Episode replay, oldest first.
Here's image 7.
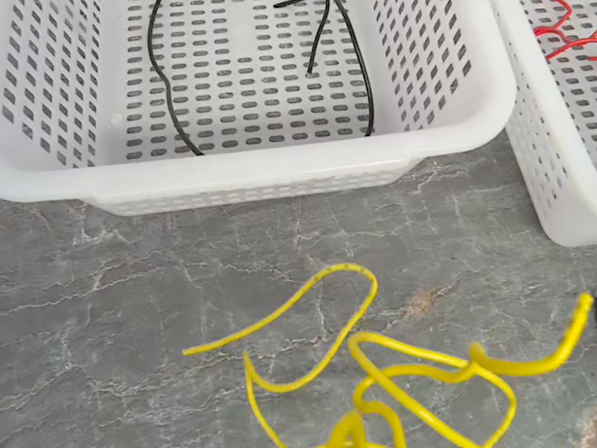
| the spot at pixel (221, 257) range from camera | 0.327 meters |
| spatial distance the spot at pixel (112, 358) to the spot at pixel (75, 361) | 0.021 meters |
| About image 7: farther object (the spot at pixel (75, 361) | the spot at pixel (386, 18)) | The spot at pixel (386, 18) |
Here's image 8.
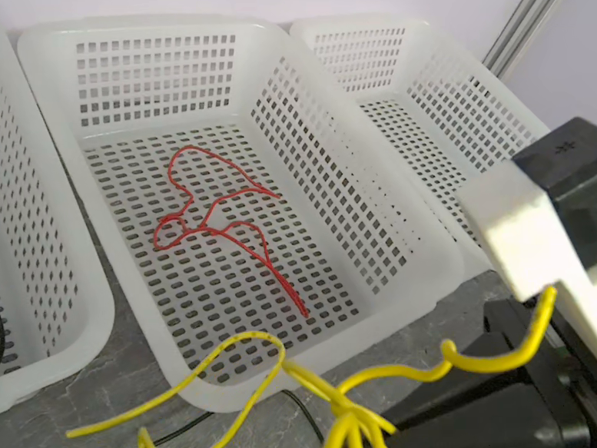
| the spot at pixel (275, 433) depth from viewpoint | 0.406 meters |
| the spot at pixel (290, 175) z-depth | 0.556 meters |
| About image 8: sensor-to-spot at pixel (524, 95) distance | 0.844 meters |
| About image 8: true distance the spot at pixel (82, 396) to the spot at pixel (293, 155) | 0.293 meters |
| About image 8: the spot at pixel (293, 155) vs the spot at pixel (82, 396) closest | The spot at pixel (82, 396) |
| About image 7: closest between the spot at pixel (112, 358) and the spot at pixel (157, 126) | The spot at pixel (112, 358) |
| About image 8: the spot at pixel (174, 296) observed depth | 0.440 meters |
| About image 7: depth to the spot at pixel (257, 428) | 0.289 meters |
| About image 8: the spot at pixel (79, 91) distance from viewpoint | 0.482 meters |
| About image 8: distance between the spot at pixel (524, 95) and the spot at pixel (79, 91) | 0.687 meters |
